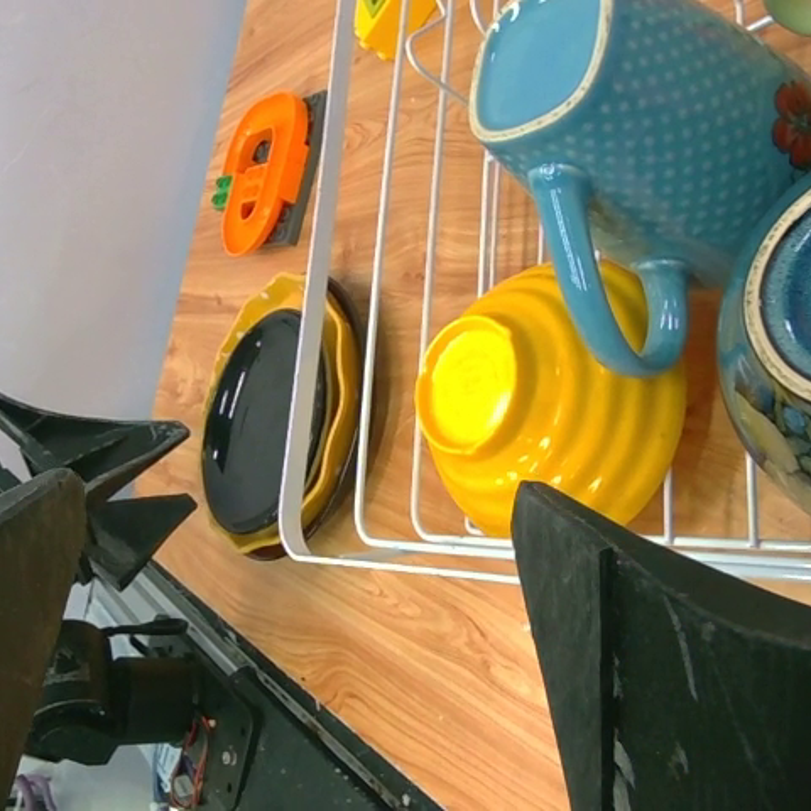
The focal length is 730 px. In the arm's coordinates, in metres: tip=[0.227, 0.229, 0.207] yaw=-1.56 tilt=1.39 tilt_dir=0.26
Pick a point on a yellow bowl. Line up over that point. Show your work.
Yellow bowl: pixel (533, 418)
Where the gripper would land: (762, 572)
Gap right in the image ≈ -0.035 m
Gap up in the image ≈ 0.054 m
Image right, in the arm's axes = (cos(yaw), sin(yaw)) = (cos(-1.56), sin(-1.56)) = (0.011, -1.000)
Image up, in the arm's axes = (-sin(yaw), cos(yaw)) = (1.000, 0.011)
Move = gap right * image right + gap up * image up = -0.035 * (0.011, -1.000) + 0.054 * (1.000, 0.011) = (0.054, 0.036) m
New position = tip + move = (0.227, 0.229) + (0.054, 0.036) = (0.281, 0.265) m
Distance to move = sqrt(0.054^2 + 0.036^2) = 0.065 m
Already lined up (within 0.02 m)? 0.065 >= 0.02, so no
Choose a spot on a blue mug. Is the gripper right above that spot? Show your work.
Blue mug: pixel (656, 125)
Where the gripper would land: (762, 572)
Gap right in the image ≈ 0.048 m, ignoring height (the point only appears left of the landing spot because of the viewpoint)
Gap up in the image ≈ 0.105 m
Image right, in the arm's axes = (cos(yaw), sin(yaw)) = (cos(-1.56), sin(-1.56)) = (0.011, -1.000)
Image up, in the arm's axes = (-sin(yaw), cos(yaw)) = (1.000, 0.011)
Move = gap right * image right + gap up * image up = 0.048 * (0.011, -1.000) + 0.105 * (1.000, 0.011) = (0.106, -0.047) m
New position = tip + move = (0.227, 0.229) + (0.106, -0.047) = (0.333, 0.182) m
Distance to move = sqrt(0.106^2 + (-0.047)^2) = 0.116 m
Lined up (within 0.02 m)? 0.116 >= 0.02, so no
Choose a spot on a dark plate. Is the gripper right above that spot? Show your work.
Dark plate: pixel (244, 431)
Where the gripper would land: (762, 572)
Gap right in the image ≈ -0.307 m
Gap up in the image ≈ 0.136 m
Image right, in the arm's axes = (cos(yaw), sin(yaw)) = (cos(-1.56), sin(-1.56)) = (0.011, -1.000)
Image up, in the arm's axes = (-sin(yaw), cos(yaw)) = (1.000, 0.011)
Move = gap right * image right + gap up * image up = -0.307 * (0.011, -1.000) + 0.136 * (1.000, 0.011) = (0.133, 0.308) m
New position = tip + move = (0.227, 0.229) + (0.133, 0.308) = (0.360, 0.537) m
Distance to move = sqrt(0.133^2 + 0.308^2) = 0.335 m
Lined up (within 0.02 m)? 0.335 >= 0.02, so no
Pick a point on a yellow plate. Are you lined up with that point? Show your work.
Yellow plate: pixel (284, 294)
Where the gripper would land: (762, 572)
Gap right in the image ≈ -0.263 m
Gap up in the image ≈ 0.228 m
Image right, in the arm's axes = (cos(yaw), sin(yaw)) = (cos(-1.56), sin(-1.56)) = (0.011, -1.000)
Image up, in the arm's axes = (-sin(yaw), cos(yaw)) = (1.000, 0.011)
Move = gap right * image right + gap up * image up = -0.263 * (0.011, -1.000) + 0.228 * (1.000, 0.011) = (0.225, 0.266) m
New position = tip + move = (0.227, 0.229) + (0.225, 0.266) = (0.452, 0.495) m
Distance to move = sqrt(0.225^2 + 0.266^2) = 0.348 m
Lined up (within 0.02 m)? 0.348 >= 0.02, so no
